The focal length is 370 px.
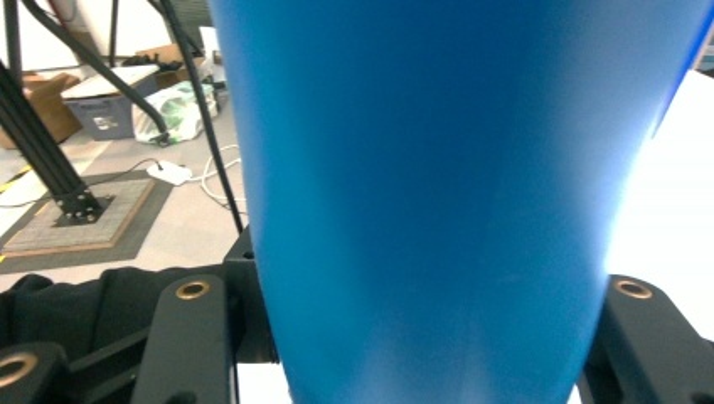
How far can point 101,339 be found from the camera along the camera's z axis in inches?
12.91

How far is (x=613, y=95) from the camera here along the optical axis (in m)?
0.041

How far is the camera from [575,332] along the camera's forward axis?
61mm

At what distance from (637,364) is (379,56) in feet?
0.199

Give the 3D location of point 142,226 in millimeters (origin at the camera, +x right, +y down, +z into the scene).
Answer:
(-851, 99, 1448)

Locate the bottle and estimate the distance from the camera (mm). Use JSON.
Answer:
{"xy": [436, 169], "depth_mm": 43}

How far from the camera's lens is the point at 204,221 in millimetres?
1439

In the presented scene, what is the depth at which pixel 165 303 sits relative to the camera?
2.76 inches

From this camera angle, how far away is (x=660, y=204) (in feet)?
0.938

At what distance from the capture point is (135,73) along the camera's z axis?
242.8 cm

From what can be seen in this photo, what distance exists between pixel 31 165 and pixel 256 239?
1710 millimetres

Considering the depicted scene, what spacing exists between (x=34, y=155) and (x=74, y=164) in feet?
2.503

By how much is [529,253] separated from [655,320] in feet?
0.124

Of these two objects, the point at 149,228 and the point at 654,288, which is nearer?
the point at 654,288

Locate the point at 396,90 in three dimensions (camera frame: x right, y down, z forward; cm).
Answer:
(0.4, -1.2, 3.9)

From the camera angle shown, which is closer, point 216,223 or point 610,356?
point 610,356

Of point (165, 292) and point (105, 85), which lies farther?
point (105, 85)

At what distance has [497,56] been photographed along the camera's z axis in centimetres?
3.7
